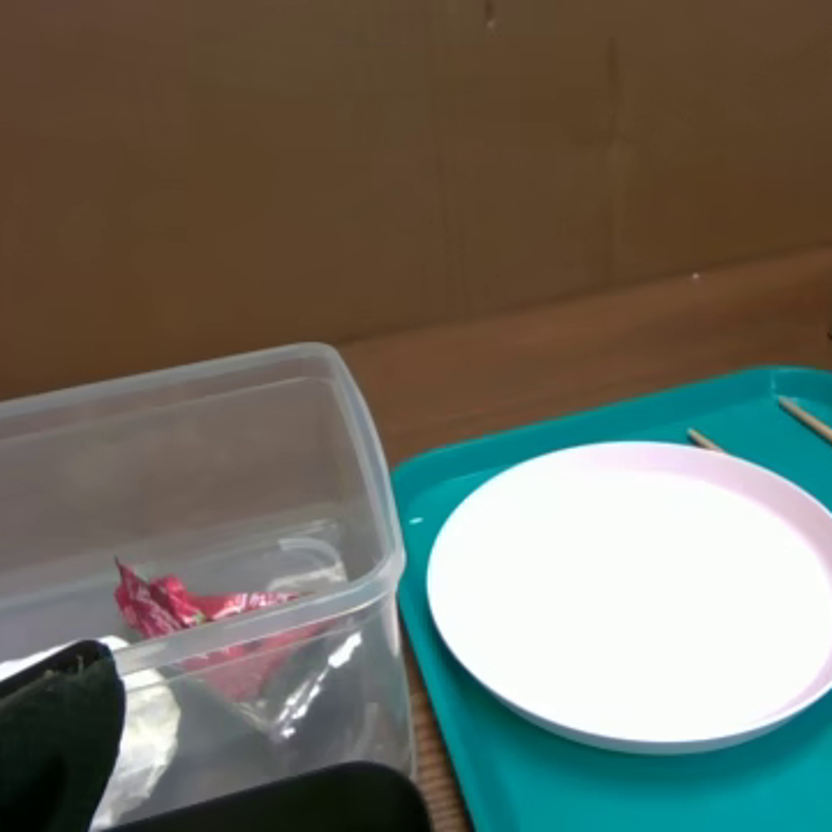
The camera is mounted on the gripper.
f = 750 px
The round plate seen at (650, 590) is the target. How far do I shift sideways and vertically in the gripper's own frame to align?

Right: 7.6 cm and down: 14.5 cm.

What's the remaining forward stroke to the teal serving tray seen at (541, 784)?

Approximately 11.1 cm.

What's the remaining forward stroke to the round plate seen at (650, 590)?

Approximately 19.9 cm.

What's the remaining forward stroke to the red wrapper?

Approximately 19.8 cm.

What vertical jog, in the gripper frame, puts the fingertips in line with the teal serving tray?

Down: 16.2 cm.

